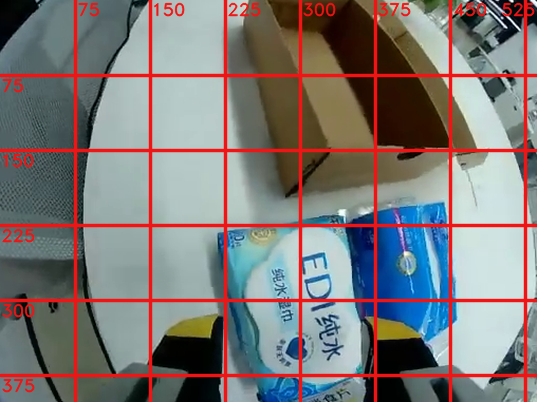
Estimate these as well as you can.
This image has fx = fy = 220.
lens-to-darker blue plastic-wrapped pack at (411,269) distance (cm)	15
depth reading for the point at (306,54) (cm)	27
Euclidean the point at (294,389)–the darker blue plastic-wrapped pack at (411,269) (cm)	13
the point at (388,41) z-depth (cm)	19
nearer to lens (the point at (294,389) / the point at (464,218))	point at (294,389)
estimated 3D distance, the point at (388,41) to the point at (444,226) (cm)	23
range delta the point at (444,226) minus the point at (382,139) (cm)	-7
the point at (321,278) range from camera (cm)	13
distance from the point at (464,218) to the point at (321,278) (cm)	31
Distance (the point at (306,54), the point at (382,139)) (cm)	16
